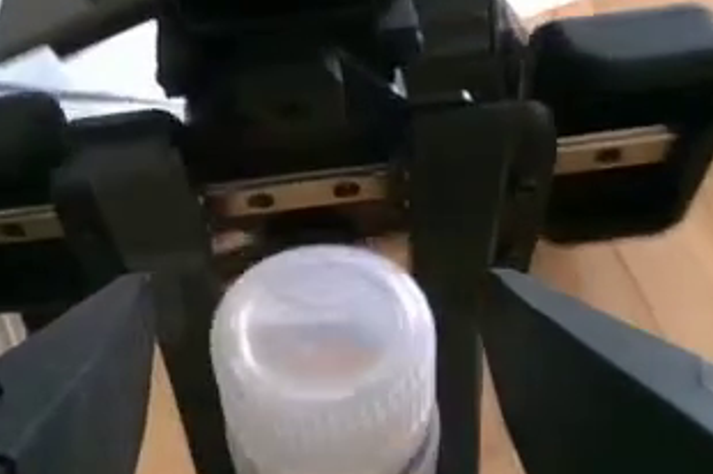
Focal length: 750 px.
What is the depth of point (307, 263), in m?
0.11
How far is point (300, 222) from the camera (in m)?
0.18
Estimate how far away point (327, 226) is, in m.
0.18
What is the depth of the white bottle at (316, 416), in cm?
10.0
